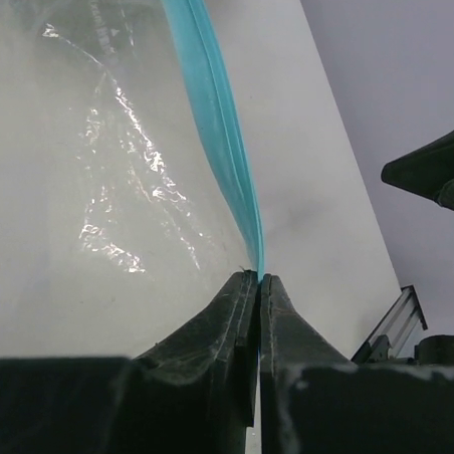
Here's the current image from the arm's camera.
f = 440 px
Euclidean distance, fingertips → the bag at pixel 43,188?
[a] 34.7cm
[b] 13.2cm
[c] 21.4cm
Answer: c
